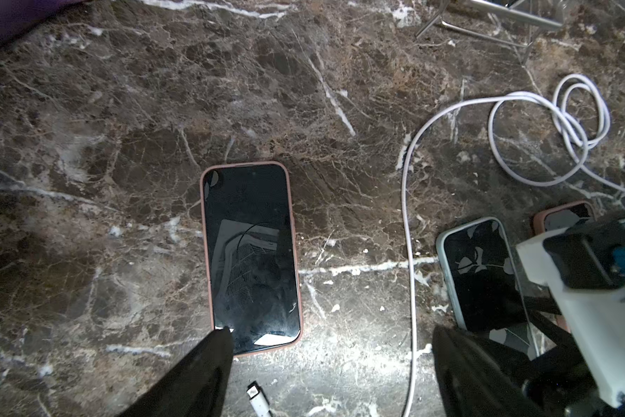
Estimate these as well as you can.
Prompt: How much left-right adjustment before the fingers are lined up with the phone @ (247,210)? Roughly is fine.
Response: 7 cm to the left, approximately.

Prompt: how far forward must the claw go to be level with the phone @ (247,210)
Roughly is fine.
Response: Around 12 cm forward.

